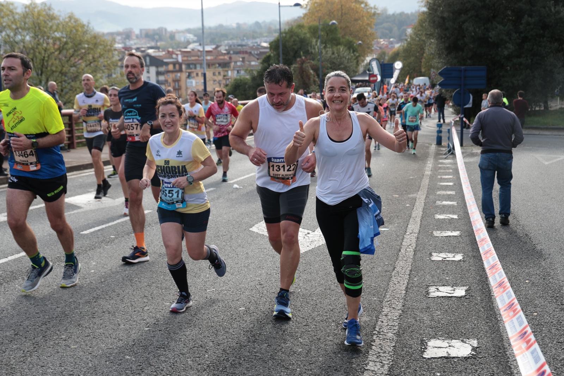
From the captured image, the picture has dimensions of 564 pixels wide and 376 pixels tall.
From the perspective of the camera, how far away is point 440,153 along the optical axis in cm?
1891

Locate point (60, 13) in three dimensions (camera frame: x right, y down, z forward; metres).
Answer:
(-20.18, -15.82, 58.00)

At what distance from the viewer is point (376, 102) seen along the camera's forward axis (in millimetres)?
21969

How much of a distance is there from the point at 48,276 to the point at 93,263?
1.82ft

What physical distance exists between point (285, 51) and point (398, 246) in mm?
71838

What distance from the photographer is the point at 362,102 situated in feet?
48.5

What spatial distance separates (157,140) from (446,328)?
270 centimetres

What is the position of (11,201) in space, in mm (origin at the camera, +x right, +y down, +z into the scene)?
(-2328, 114, 5488)

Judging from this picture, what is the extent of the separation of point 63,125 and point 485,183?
17.9ft

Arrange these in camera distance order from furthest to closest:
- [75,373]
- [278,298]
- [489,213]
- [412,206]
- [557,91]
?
[557,91] > [412,206] > [489,213] > [278,298] > [75,373]

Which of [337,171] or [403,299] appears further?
[403,299]

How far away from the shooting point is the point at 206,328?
4.64m

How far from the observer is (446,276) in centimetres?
585

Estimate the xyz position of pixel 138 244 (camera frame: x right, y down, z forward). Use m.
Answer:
(-1.51, 0.59, 6.68)

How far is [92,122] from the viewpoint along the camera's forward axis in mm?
11516

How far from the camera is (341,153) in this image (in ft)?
14.3

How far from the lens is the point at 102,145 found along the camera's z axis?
11406 mm

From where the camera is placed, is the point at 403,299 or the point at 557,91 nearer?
the point at 403,299

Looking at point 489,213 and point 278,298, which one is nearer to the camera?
point 278,298

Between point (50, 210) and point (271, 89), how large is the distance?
2363mm

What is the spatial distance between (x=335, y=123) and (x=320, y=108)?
914 millimetres

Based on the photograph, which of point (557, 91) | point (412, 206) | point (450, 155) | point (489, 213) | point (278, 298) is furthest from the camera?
point (557, 91)

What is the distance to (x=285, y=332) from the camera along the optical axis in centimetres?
452
